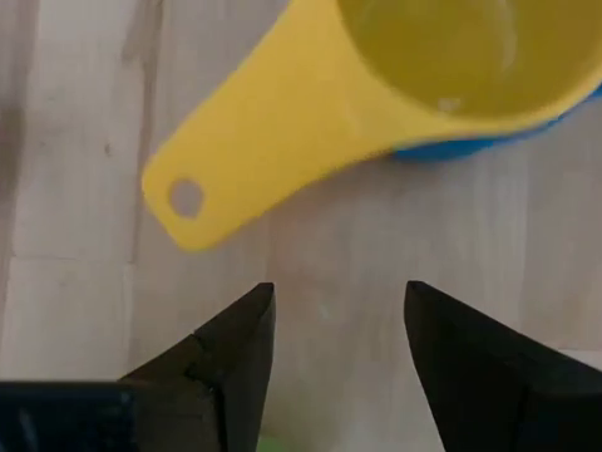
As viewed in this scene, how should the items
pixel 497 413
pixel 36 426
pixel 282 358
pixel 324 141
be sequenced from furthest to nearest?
pixel 282 358 > pixel 324 141 > pixel 497 413 > pixel 36 426

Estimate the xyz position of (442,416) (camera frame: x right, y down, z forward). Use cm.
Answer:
(2.9, 4.0, 8.4)

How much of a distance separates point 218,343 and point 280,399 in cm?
8.2

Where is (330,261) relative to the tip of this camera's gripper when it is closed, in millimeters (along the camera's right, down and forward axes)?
(0, -7, 35)

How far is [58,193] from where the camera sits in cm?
14.7

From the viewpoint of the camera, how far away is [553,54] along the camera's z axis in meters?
0.11

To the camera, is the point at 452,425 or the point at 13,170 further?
the point at 13,170

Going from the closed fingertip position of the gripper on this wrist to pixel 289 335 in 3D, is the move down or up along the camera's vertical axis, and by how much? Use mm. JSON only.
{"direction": "down", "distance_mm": 19}

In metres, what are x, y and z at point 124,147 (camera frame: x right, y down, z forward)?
(-0.064, -0.029, 0.148)

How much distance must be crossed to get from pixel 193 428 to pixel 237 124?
74 mm

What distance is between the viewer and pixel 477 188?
0.14 meters

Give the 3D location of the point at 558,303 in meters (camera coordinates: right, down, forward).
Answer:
(0.091, 0.027, 0.142)

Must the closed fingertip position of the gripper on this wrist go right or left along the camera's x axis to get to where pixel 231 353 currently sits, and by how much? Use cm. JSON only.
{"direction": "left", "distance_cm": 2.2}

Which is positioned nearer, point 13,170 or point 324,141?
point 324,141

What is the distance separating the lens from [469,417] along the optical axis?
73 millimetres

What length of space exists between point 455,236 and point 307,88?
8.1 cm

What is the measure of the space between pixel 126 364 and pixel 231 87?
0.10 m

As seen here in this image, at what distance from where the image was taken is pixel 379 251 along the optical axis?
0.14m

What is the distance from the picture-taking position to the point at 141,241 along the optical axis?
14.5 cm

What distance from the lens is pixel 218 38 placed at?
15.0cm

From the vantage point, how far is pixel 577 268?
142 millimetres

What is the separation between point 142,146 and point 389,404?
127 millimetres

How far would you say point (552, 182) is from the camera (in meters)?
0.14

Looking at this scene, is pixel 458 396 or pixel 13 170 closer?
pixel 458 396

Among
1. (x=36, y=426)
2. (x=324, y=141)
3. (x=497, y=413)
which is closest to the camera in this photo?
(x=36, y=426)

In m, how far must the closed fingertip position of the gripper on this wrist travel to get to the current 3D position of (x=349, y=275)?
0.04

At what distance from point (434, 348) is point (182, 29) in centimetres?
13.9
